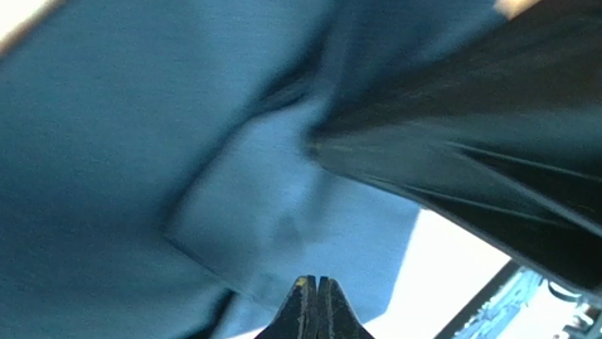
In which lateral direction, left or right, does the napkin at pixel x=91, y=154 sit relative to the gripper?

Left.

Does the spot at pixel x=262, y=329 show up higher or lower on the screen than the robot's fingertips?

Lower.

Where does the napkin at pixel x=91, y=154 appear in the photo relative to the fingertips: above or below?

Above.

